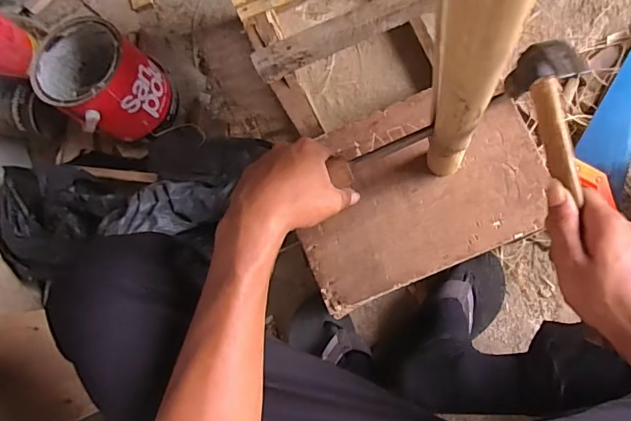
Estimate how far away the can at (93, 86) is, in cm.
76.7
